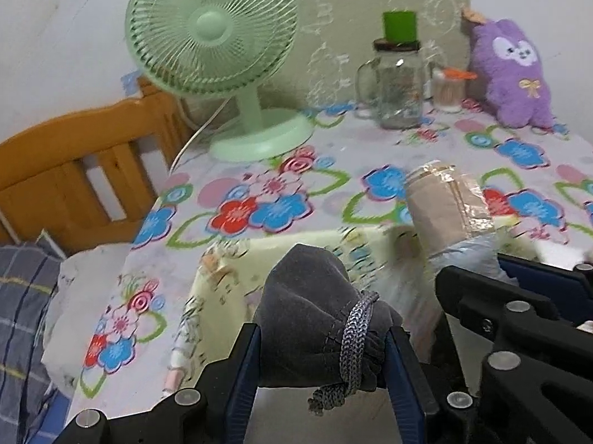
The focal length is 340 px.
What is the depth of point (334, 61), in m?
0.558
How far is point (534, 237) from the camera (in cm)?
30.2
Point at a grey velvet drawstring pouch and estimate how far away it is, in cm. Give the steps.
Location: (323, 331)
Edge pixels: (294, 387), (348, 279)
Size in pixels = √((348 − 294)² + (387 − 279)²) = 121 px
Real size ≈ 4.3 cm
Distance = focal length × real size / size in pixels = 340 × 4.3 / 121 = 12.1 cm
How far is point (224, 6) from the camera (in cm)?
30.0
